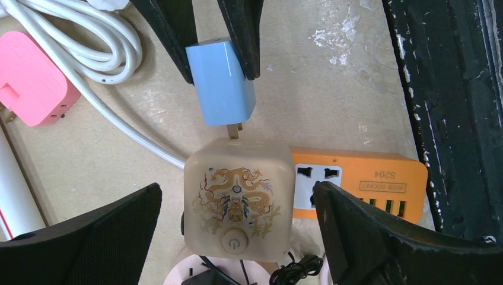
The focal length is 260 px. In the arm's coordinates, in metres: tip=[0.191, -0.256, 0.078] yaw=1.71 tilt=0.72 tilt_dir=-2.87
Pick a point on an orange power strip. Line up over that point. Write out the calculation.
Orange power strip: pixel (383, 177)
Where the gripper would land: (241, 186)
Error right in the picture ≈ 0.096 m
Error up in the picture ≈ -0.002 m
Picture right, in the arm's axes = (cos(yaw), sin(yaw)) = (cos(1.71), sin(1.71)) = (-0.139, 0.990)
Picture up, in the arm's axes = (-sin(yaw), cos(yaw)) = (-0.990, -0.139)
Move = error right · picture right + error up · picture up = 0.096 · (-0.139, 0.990) + (-0.002) · (-0.990, -0.139) = (-0.011, 0.095) m
Goal = tip + move = (0.191, -0.256) + (-0.011, 0.095) = (0.180, -0.161) m
Distance to move = √((-0.011)² + 0.095²) = 0.096 m
Lined up already (within 0.02 m)? 0.096 ≥ 0.02, so no
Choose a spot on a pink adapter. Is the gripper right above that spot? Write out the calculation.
Pink adapter: pixel (39, 94)
Where the gripper would land: (241, 186)
Error right in the picture ≈ -0.169 m
Error up in the picture ≈ 0.055 m
Picture right, in the arm's axes = (cos(yaw), sin(yaw)) = (cos(1.71), sin(1.71)) = (-0.139, 0.990)
Picture up, in the arm's axes = (-sin(yaw), cos(yaw)) = (-0.990, -0.139)
Move = error right · picture right + error up · picture up = -0.169 · (-0.139, 0.990) + 0.055 · (-0.990, -0.139) = (-0.031, -0.175) m
Goal = tip + move = (0.191, -0.256) + (-0.031, -0.175) = (0.160, -0.431) m
Distance to move = √((-0.031)² + (-0.175)²) = 0.178 m
Lined up (within 0.02 m)? 0.178 ≥ 0.02, so no
